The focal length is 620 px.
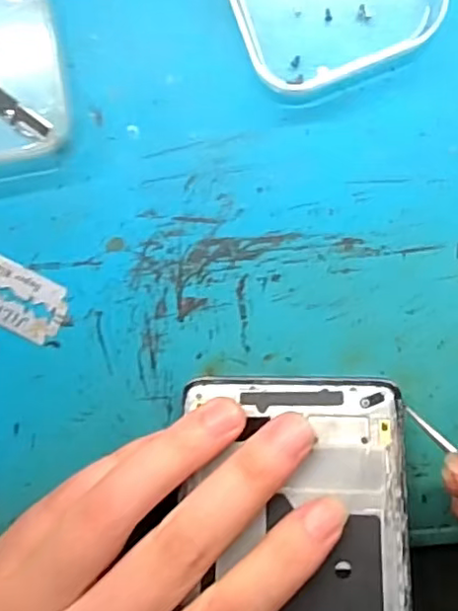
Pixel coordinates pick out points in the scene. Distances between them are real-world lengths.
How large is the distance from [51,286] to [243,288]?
67mm

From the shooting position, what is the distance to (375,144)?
204 millimetres

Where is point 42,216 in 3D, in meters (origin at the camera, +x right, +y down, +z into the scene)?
(-0.064, -0.031, 0.215)

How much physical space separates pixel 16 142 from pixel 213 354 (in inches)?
3.86

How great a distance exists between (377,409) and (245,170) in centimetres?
9.1

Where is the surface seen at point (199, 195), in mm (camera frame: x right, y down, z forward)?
(-10, -37, 211)

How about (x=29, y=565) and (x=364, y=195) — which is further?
(x=364, y=195)

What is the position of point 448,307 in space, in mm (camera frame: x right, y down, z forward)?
(74, 1, 204)

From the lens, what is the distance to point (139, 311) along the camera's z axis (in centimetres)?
21.5

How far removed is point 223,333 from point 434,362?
73 mm

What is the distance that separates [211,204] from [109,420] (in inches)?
3.29

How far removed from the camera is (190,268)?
0.697 ft

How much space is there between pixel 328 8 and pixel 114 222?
0.327 ft

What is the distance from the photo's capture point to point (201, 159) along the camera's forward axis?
210 mm

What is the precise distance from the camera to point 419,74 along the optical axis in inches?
7.90

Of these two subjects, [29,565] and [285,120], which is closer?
[29,565]

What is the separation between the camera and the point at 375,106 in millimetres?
203

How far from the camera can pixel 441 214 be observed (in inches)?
7.99

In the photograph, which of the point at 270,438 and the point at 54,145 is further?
the point at 54,145

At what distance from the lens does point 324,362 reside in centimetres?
21.1

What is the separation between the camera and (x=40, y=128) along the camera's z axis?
210 mm
